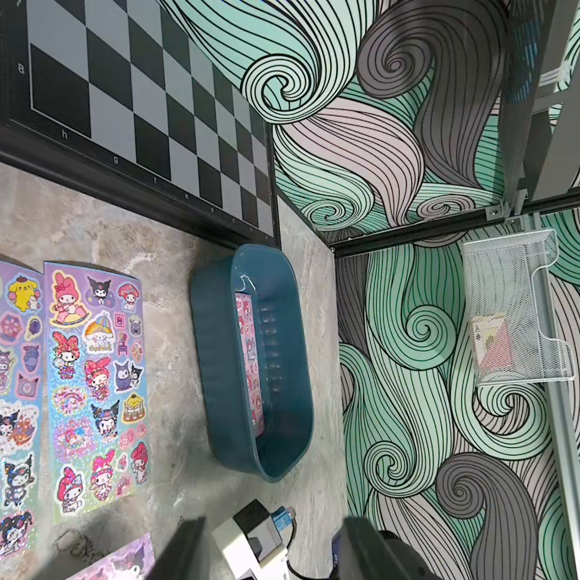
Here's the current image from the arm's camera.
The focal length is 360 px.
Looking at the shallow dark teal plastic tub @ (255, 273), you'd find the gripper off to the right in this shot.
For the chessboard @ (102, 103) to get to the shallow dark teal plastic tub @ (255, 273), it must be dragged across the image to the right.
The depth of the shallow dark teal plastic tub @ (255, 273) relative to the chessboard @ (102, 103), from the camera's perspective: farther.
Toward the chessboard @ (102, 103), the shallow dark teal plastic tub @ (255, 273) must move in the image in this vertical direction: up.
